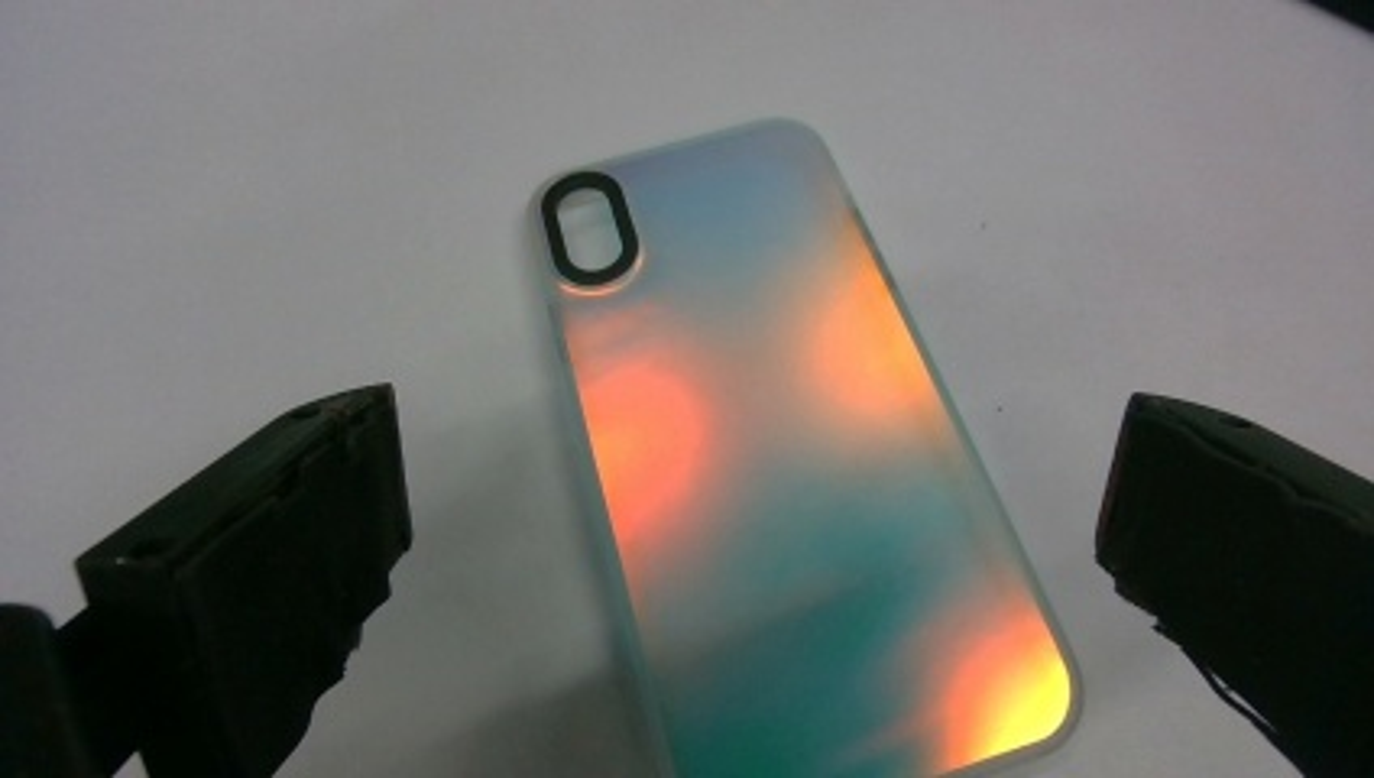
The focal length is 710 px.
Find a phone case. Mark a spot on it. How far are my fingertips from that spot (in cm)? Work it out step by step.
Where the fingertips would meet: pixel (746, 436), depth ~ 11.4 cm
Phone case: pixel (847, 649), depth ~ 13.1 cm
Ahead = object depth - fingertip depth = 13.1 - 11.4 = 1.7 cm
Right of the fingertips ~ 2.0 cm
Down from the fingertips ~ 4.1 cm
Distance = sqrt(ahead**2 + right**2 + down**2) = sqrt(1.7**2 + 2.0**2 + 4.1**2) = 4.9 cm
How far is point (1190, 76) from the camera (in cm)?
18.6
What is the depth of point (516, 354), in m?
0.16
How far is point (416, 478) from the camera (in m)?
0.15
